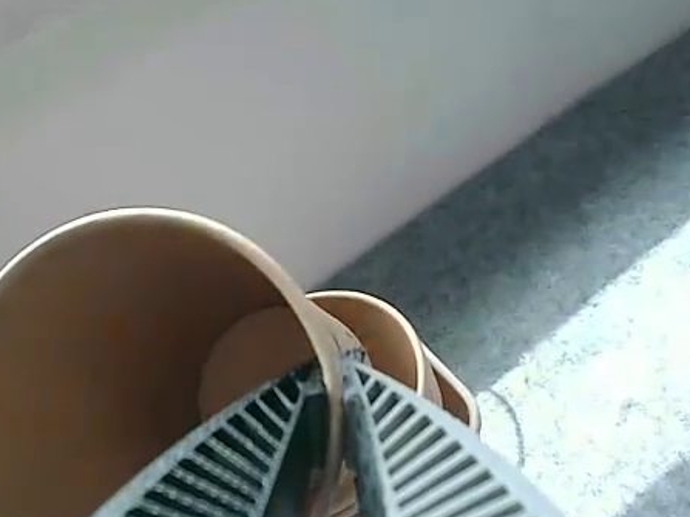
pixel (236,454) z distance from camera (mm) ... 102
depth margin pixel (517,312) over pixel (16,306) (mm) ... 272
which farther pixel (169,153) vs pixel (656,91) ... pixel (656,91)
pixel (457,22) / pixel (392,77) distance (mm) ... 58
pixel (457,22) depth estimate (mm) ... 460
depth at pixel (392,77) (mm) ... 452
est. distance pixel (16,306) to pixel (169,153) (mm) ... 250
pixel (517,312) → pixel (656,91) length (mm) ... 239
